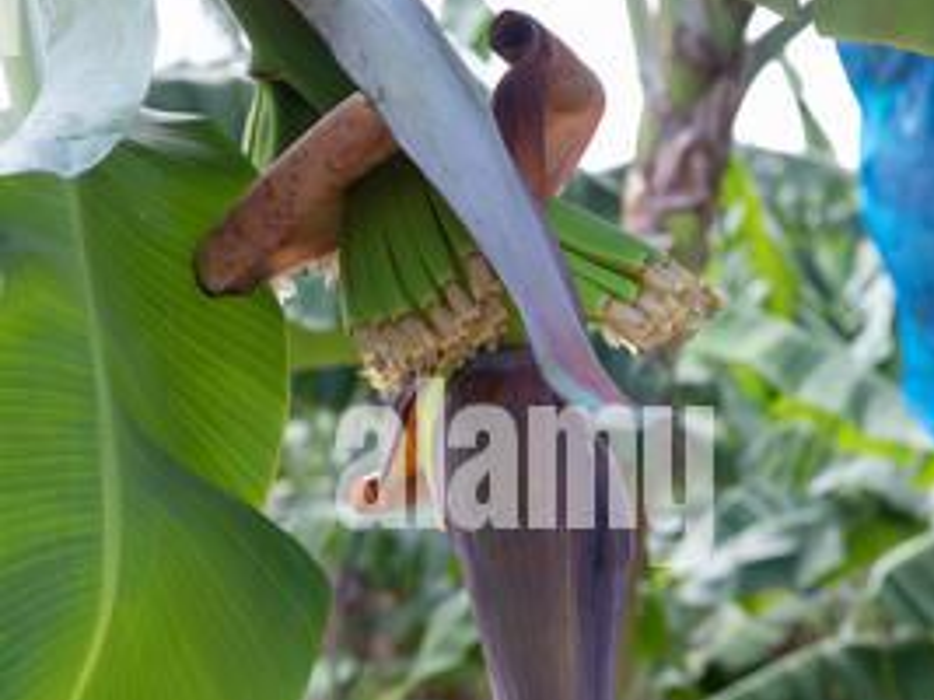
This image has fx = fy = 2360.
Please tell me how long the bunch of green bananas is.
Answer: 0.26 m.
Can you tell how far the bunch of green bananas is from the camera?
Answer: 1.65 m.
